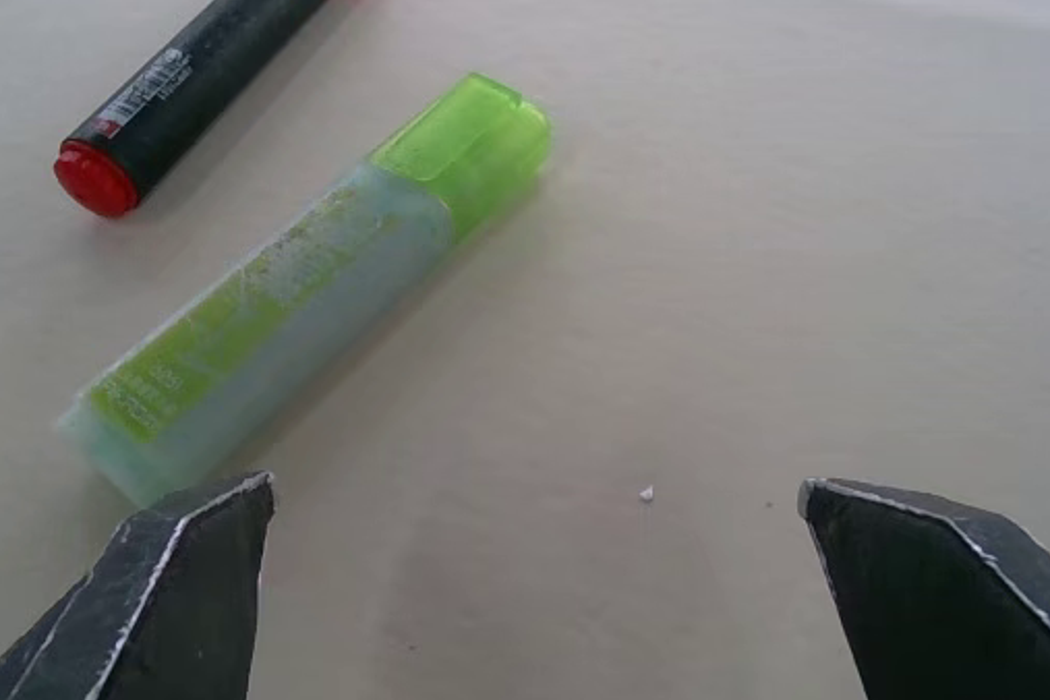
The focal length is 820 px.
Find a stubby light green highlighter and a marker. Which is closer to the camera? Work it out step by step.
Stubby light green highlighter: pixel (210, 377), depth: about 13.9 cm
Marker: pixel (127, 146), depth: about 16.9 cm
Comparison: 13.9 < 16.9
Closer to the camera: stubby light green highlighter
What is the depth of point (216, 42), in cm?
18.5
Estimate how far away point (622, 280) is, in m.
0.158
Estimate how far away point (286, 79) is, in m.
0.193
